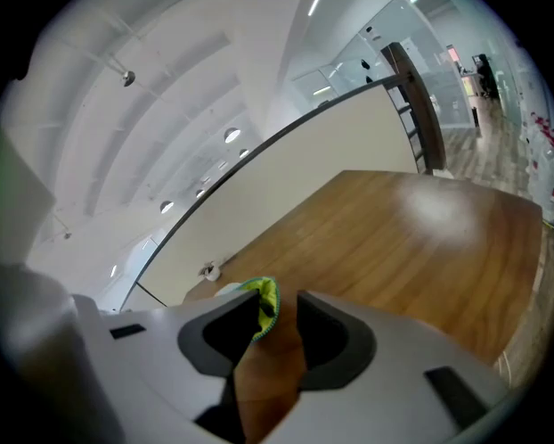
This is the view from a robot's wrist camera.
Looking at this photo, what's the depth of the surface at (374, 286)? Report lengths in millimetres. Close to 144 millimetres.
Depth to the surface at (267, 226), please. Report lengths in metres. 0.555 metres, roughly.
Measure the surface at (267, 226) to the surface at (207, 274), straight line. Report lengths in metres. It's about 0.304 metres.
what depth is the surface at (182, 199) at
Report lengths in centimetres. Maybe 426.3 centimetres.
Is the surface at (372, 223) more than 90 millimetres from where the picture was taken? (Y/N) Y
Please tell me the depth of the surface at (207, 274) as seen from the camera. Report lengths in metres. It's roughly 0.465 metres from the lens.
